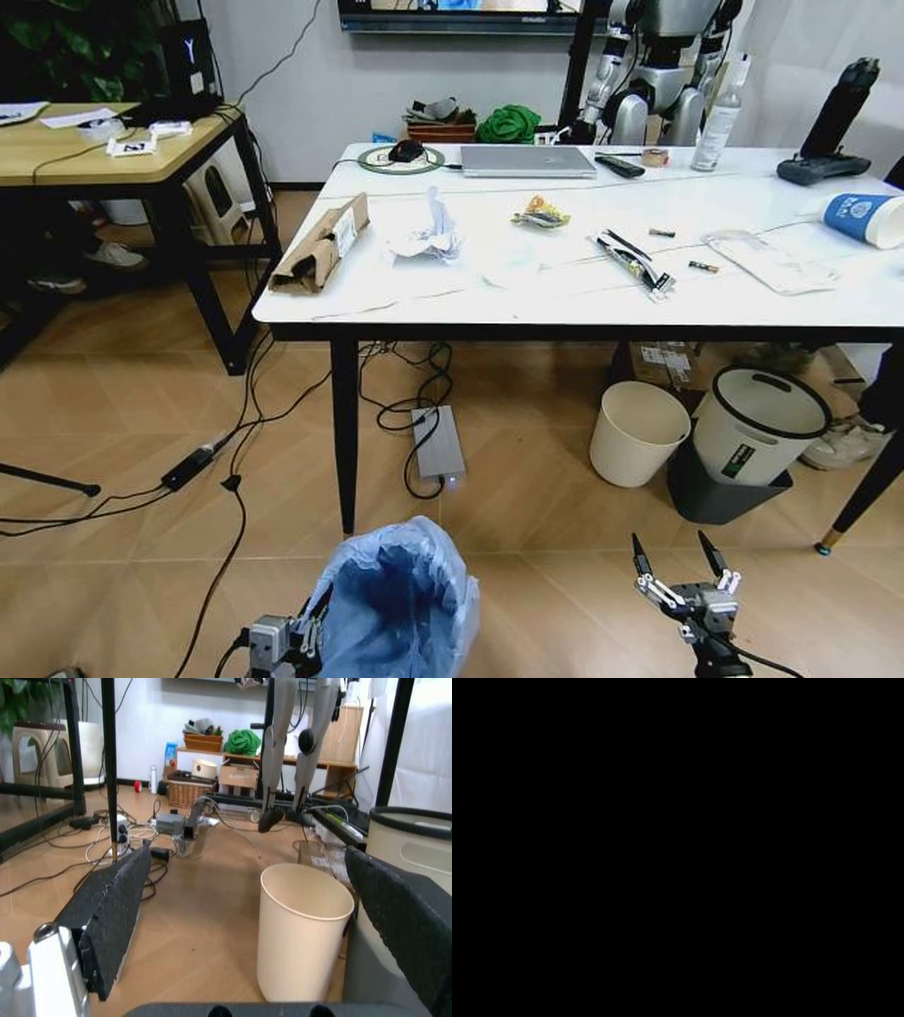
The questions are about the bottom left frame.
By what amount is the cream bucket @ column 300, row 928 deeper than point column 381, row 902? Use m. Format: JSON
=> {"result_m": 0.40}
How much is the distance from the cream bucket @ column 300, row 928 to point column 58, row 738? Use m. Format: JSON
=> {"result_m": 2.29}
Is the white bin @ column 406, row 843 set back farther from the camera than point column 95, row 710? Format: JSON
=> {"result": false}
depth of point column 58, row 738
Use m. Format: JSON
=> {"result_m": 1.92}
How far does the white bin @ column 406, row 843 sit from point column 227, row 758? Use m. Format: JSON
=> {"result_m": 2.03}
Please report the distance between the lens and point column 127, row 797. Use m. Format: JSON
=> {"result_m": 2.27}
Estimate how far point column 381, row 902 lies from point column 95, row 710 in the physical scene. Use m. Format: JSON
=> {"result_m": 3.02}
